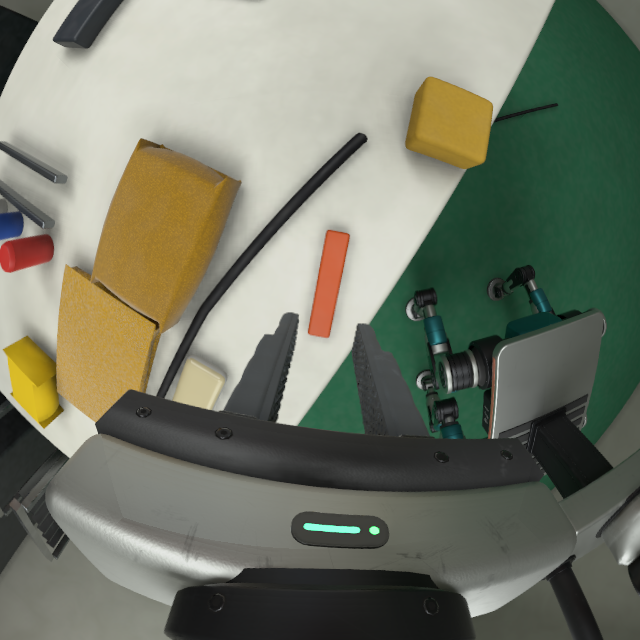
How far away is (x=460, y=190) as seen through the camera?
3.216ft

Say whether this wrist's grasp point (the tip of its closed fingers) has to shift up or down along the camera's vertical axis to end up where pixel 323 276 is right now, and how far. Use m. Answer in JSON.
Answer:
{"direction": "up", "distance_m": 0.064}

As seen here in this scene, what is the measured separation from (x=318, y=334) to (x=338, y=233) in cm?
13.3

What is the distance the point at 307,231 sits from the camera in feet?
1.160

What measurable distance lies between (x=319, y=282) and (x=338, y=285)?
0.079ft

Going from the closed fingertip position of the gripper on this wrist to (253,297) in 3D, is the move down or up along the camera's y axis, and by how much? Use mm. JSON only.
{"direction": "up", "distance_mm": 40}

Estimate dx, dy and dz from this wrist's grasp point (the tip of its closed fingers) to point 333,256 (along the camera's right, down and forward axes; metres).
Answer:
(0.012, -0.088, 0.143)

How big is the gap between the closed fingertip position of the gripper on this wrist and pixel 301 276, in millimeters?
179

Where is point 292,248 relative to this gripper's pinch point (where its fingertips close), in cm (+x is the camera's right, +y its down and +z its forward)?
(-3.9, -10.0, 15.3)

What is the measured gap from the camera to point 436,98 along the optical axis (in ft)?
0.786

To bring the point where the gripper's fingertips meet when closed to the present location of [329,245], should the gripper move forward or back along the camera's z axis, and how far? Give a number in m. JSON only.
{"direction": "forward", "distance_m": 0.139}

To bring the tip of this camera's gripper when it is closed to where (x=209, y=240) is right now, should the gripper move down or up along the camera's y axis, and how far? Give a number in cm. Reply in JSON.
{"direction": "up", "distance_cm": 10.2}

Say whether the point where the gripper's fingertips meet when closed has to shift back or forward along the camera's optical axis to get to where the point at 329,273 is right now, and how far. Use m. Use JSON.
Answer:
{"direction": "forward", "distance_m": 0.150}

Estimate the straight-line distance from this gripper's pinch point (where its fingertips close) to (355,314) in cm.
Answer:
18.5

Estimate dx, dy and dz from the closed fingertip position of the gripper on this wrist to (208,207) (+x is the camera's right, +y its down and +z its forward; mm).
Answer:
(-127, -134, 81)

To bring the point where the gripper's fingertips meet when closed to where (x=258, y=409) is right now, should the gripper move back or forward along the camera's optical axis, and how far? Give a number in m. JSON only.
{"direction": "back", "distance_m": 0.112}

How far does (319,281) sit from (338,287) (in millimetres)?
25

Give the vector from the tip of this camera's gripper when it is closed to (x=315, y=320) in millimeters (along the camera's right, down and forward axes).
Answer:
(-10, -9, 171)

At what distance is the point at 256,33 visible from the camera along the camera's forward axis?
258mm

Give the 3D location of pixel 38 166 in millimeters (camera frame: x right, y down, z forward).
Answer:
(-469, -255, 273)
